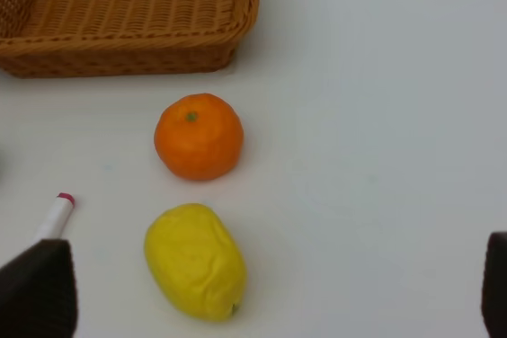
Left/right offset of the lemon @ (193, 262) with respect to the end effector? 4.7 cm to the left.
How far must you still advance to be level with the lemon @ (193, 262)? About 18.7 cm.
